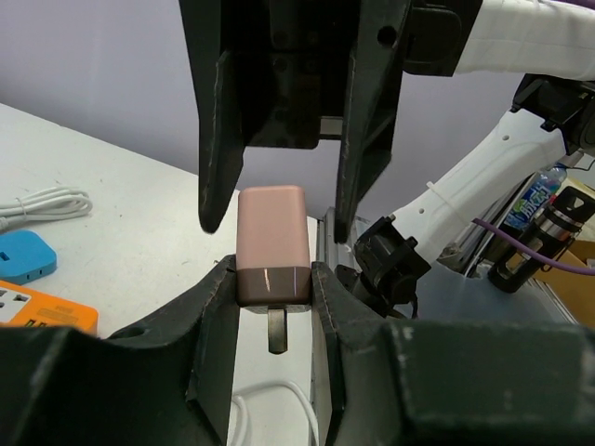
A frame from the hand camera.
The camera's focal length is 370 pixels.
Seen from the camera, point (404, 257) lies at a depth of 42.7 cm.
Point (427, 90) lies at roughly 63.0 cm from the camera.
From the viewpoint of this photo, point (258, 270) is 12.6 cm away.
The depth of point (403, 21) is 13.9 cm.
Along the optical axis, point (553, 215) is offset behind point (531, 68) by 34.4 cm.
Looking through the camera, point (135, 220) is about 52.3 cm away.
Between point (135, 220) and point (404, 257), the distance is 37.2 cm.
